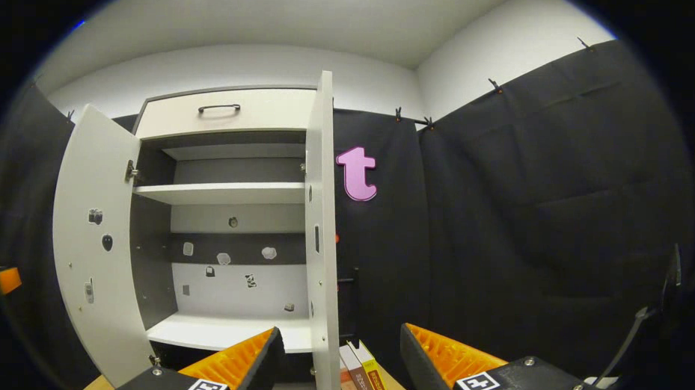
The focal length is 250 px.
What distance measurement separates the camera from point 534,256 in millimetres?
624

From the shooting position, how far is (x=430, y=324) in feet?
3.18

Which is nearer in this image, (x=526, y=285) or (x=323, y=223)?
(x=323, y=223)

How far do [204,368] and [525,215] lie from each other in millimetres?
952

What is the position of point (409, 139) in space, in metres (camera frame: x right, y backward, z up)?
(0.317, -1.166, 0.328)

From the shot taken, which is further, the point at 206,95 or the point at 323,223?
the point at 206,95

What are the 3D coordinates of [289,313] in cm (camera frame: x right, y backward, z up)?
(-20.3, -72.0, -46.7)

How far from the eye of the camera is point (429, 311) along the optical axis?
98.2 cm

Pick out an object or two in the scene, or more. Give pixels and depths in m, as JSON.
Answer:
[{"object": "shoe cabinet", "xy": [230, 191], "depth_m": 0.558}]

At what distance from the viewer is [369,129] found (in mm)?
1118

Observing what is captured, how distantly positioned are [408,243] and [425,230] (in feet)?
0.39

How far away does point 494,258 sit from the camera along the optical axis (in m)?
0.78

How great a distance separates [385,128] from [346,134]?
22.0 centimetres

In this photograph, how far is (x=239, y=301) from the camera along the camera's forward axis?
26.79 inches

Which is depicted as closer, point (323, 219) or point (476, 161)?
point (323, 219)

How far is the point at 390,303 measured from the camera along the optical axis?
36.80 inches

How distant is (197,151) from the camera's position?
0.63m

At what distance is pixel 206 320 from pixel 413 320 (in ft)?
2.92
